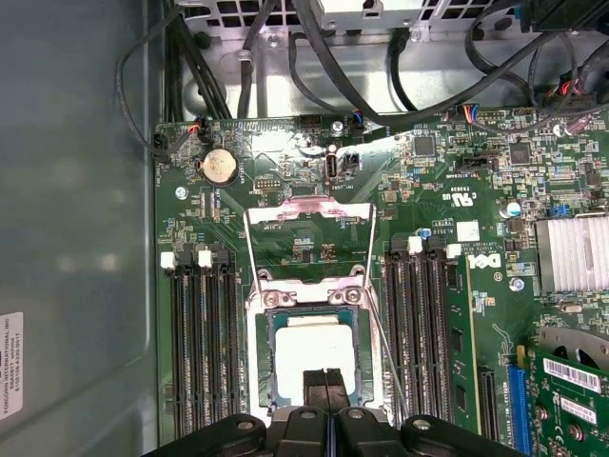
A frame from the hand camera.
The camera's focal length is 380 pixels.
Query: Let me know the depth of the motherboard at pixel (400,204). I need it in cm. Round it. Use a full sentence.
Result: The motherboard at pixel (400,204) has a depth from the camera of 22 centimeters.
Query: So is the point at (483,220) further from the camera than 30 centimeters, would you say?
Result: no
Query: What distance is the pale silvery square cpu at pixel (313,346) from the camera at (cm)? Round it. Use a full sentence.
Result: The depth of the pale silvery square cpu at pixel (313,346) is 21 centimeters.
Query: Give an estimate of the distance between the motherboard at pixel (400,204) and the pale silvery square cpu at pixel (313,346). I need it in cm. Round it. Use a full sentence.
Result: In the real scene, the motherboard at pixel (400,204) and the pale silvery square cpu at pixel (313,346) are separated by 10 centimeters, point to point.
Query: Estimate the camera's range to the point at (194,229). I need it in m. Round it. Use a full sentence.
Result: Looking through the camera, the point at (194,229) is about 0.22 meters away.
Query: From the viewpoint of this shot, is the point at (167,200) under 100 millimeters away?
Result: no
